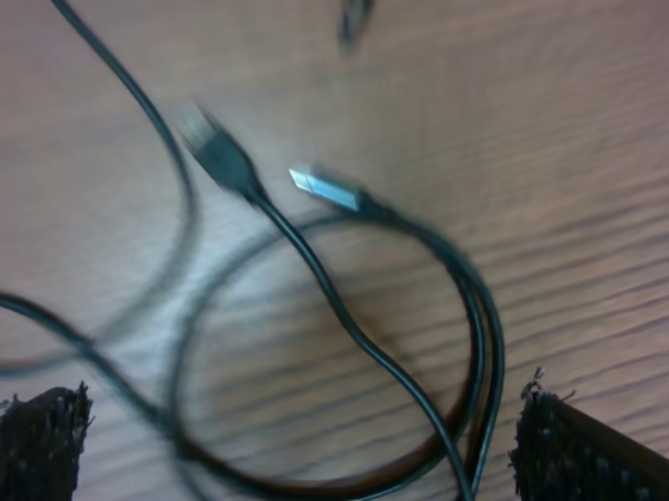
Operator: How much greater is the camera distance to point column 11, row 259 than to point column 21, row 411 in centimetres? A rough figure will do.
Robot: 10
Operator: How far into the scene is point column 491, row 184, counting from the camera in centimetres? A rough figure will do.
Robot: 19
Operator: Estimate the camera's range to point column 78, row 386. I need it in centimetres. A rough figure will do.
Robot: 17
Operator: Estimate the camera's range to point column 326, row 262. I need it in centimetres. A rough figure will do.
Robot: 19
